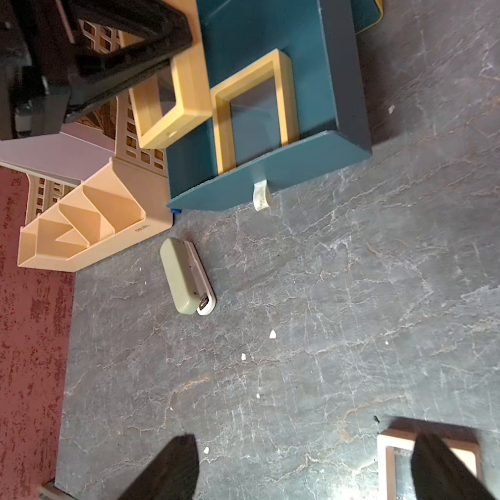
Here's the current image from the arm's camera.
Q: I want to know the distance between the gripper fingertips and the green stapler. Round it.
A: approx. 0.34 metres
